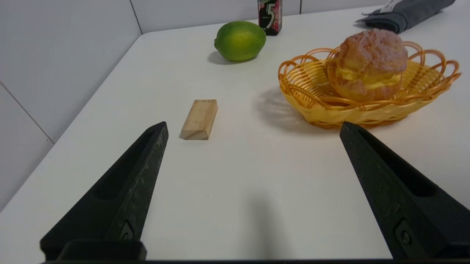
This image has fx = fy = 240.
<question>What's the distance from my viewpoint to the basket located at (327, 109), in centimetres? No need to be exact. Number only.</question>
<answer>23</answer>
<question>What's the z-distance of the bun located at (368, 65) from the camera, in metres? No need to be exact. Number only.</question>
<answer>0.23</answer>
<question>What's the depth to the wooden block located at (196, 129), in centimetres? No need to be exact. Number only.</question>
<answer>27</answer>
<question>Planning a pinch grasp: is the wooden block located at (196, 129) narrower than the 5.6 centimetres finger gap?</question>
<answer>Yes.</answer>
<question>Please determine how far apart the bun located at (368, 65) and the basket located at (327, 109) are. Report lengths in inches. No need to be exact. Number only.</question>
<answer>2</answer>
